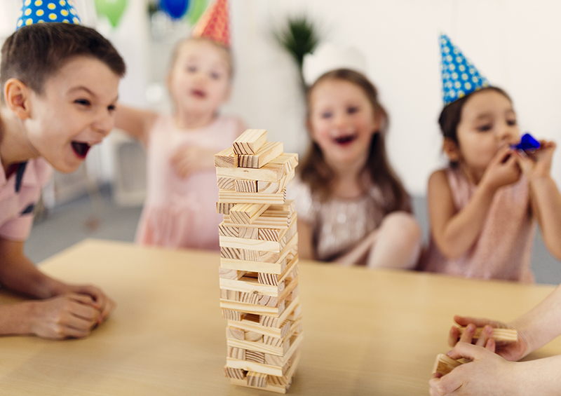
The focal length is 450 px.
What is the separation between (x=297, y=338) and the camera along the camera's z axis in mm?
753

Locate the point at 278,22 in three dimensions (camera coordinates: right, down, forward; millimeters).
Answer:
(-10, -694, 1795)

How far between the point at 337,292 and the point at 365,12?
0.92 meters

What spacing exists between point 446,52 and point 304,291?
2.19 feet

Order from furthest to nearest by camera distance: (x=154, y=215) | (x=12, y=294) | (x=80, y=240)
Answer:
(x=80, y=240)
(x=154, y=215)
(x=12, y=294)

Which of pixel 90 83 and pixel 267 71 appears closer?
pixel 90 83

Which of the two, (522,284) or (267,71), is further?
(267,71)

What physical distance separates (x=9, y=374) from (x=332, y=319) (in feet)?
1.90

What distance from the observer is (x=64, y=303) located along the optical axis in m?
0.87

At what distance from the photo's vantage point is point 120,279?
1.12 meters

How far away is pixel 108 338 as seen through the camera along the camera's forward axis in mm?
861

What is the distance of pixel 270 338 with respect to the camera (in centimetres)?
68

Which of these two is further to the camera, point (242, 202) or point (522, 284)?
point (522, 284)

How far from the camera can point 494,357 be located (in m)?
0.66

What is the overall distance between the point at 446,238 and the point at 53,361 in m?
0.93

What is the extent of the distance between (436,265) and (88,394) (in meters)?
0.91

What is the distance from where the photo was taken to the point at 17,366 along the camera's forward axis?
769 mm

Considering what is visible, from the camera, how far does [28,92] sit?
32.0 inches

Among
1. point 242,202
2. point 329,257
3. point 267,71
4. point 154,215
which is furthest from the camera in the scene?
point 267,71

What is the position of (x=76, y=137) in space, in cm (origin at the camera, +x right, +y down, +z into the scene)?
(-39, -12, 87)

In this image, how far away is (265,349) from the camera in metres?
0.69

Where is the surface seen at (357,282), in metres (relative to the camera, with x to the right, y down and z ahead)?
(0.18, 0.20, 1.06)

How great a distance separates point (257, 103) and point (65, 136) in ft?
4.07
